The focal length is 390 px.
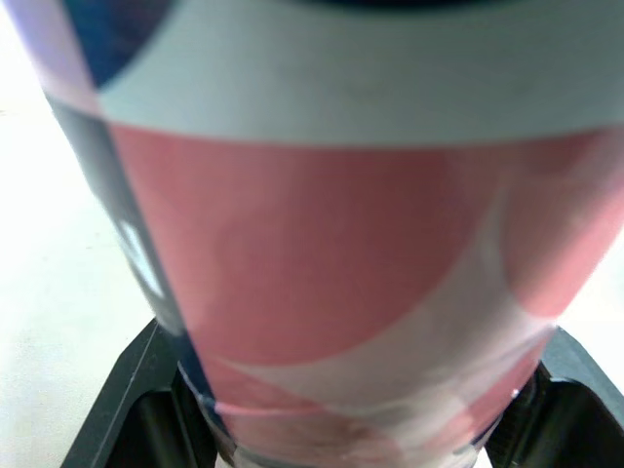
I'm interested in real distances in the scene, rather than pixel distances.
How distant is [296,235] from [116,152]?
2.4cm

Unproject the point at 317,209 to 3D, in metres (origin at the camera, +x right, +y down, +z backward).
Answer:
(0.000, -0.003, -0.041)

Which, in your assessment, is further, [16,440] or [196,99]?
[16,440]

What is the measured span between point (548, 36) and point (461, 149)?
13mm

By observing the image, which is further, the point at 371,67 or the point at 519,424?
the point at 519,424

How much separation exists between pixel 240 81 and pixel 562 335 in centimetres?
6.7

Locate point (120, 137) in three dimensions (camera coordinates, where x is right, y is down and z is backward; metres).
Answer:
(-0.023, -0.011, -0.044)

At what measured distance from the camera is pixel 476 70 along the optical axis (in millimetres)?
37

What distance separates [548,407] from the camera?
0.061m

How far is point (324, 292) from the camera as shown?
4.6 centimetres

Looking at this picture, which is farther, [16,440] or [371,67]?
[16,440]

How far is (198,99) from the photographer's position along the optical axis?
0.126 ft

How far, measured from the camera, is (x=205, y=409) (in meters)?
0.063

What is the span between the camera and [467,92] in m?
0.037

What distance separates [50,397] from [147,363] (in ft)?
0.209

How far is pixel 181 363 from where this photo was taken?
0.061 m

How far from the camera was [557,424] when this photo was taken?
0.062 meters
